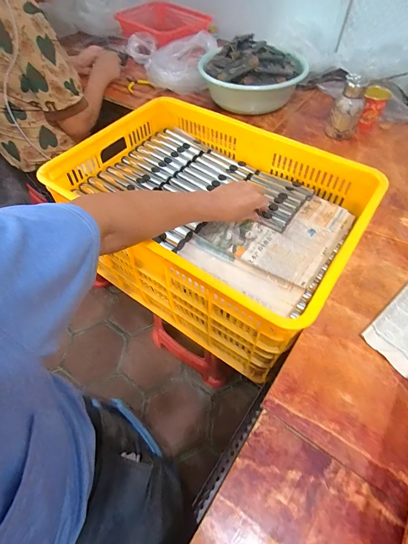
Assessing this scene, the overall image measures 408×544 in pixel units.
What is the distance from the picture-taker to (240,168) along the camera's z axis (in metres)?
0.73

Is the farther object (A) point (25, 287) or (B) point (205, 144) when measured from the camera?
(B) point (205, 144)

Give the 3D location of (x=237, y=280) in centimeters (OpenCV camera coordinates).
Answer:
(6.3, 1.7, 55.1)

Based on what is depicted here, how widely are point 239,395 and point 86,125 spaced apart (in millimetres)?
981

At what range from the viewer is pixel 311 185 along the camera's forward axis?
2.235 ft

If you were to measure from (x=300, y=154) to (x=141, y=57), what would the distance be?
0.77m

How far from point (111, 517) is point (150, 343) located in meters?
0.76

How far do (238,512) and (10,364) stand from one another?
30.6 cm

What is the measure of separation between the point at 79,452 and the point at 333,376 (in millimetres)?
364

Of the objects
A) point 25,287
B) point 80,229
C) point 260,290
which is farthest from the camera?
point 260,290

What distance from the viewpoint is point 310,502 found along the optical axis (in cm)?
34.7

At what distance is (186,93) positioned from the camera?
914 mm

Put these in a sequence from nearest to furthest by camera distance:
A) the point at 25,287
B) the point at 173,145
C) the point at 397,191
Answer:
the point at 25,287 → the point at 397,191 → the point at 173,145

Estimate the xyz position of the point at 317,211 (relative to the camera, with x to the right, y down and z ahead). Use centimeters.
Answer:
(25.7, -13.6, 66.0)

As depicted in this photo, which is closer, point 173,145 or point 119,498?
point 119,498

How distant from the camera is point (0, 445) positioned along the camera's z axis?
21.5 centimetres

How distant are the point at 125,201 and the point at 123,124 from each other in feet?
1.39

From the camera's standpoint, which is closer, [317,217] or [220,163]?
[317,217]

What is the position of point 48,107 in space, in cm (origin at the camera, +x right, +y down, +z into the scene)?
(-39.9, -42.1, 74.9)

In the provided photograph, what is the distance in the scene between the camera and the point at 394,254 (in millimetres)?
546

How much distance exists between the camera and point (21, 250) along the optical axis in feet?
0.77

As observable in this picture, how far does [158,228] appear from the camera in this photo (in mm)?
455

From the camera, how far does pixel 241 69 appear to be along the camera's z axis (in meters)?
0.74
